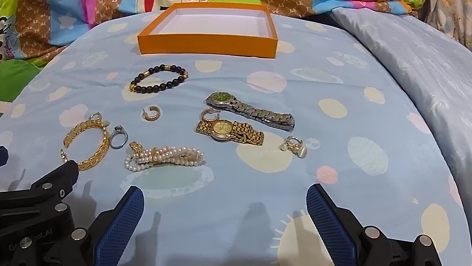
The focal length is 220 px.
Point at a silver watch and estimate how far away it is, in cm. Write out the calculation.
Location: (221, 99)
Edge pixels: (209, 96), (294, 125)
Apparent size = √((294 - 209)² + (125 - 96)²) = 90 px
Actual size ≈ 9.2 cm
Depth = focal length · actual size / apparent size = 220 · 9.2 / 90 = 22.5 cm
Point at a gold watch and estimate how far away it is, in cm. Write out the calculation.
Location: (221, 129)
Edge pixels: (200, 118), (262, 143)
Apparent size = √((262 - 200)² + (143 - 118)²) = 67 px
Actual size ≈ 6.3 cm
Depth = focal length · actual size / apparent size = 220 · 6.3 / 67 = 20.7 cm
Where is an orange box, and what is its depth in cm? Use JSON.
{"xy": [217, 29], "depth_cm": 37.4}
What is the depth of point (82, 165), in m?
0.167
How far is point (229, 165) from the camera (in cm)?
17.3
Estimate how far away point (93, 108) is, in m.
0.224
